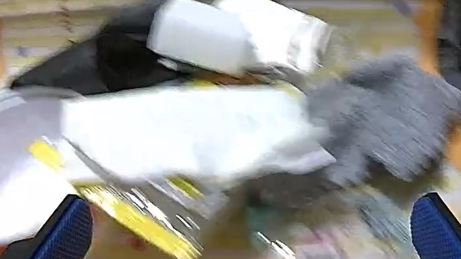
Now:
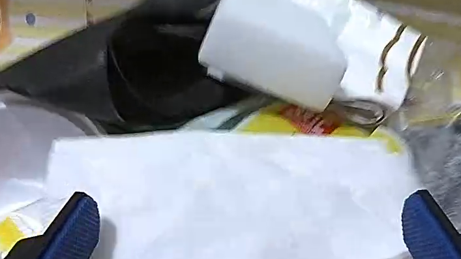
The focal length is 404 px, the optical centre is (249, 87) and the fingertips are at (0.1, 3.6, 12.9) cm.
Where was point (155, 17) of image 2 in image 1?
[123, 28]
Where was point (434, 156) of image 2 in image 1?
[334, 102]
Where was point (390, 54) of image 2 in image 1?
[298, 37]
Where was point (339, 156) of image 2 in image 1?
[245, 96]
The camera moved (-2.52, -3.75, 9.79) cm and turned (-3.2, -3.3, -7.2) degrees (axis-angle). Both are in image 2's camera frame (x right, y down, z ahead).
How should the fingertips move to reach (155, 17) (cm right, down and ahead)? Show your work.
Match in image 1: (123, 28)
Lens distortion: too large to triangulate
Estimated depth ≈ 20.7 cm
Right of the camera ≈ -5.0 cm
Down from the camera ≈ -3.7 cm
From the fingertips = (right, down, depth) - fingertips = (-5.0, -3.7, 20.7) - (0.1, 3.6, 12.9) = (-5.1, -7.3, 7.8) cm
Between the fingers? no
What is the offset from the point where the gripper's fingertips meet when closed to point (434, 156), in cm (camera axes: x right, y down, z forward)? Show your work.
Match in image 1: (334, 102)
Lens distortion: too large to triangulate
Estimated depth ≈ 22.8 cm
Right of the camera ≈ 11.4 cm
Down from the camera ≈ 4.3 cm
From the fingertips = (right, down, depth) - fingertips = (11.4, 4.3, 22.8) - (0.1, 3.6, 12.9) = (11.3, 0.7, 9.9) cm
Between the fingers? no
